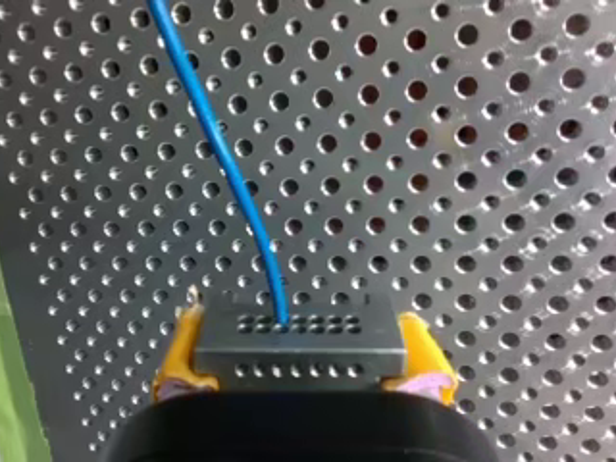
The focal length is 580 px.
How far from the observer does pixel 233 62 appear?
10.43 inches

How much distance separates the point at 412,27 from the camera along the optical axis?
0.240 metres

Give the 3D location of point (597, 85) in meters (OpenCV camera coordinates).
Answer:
(0.114, -0.057, 0.235)

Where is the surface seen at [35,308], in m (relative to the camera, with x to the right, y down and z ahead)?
(-0.161, 0.046, 0.338)

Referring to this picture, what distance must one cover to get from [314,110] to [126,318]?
0.162 m

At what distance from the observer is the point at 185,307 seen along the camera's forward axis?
1.031ft

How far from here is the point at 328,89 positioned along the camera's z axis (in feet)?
0.842

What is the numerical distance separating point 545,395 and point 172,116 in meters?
0.228

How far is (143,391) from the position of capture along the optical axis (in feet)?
1.128

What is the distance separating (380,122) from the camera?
0.257 meters

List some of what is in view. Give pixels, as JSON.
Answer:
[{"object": "blue cable", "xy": [220, 149]}]

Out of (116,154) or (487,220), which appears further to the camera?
(116,154)

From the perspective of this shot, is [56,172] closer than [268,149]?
No

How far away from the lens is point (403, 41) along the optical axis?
0.243 m

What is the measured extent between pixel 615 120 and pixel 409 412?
20.0 centimetres

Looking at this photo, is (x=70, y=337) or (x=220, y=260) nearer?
(x=220, y=260)

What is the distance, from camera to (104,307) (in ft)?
1.070

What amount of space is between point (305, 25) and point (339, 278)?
0.389ft
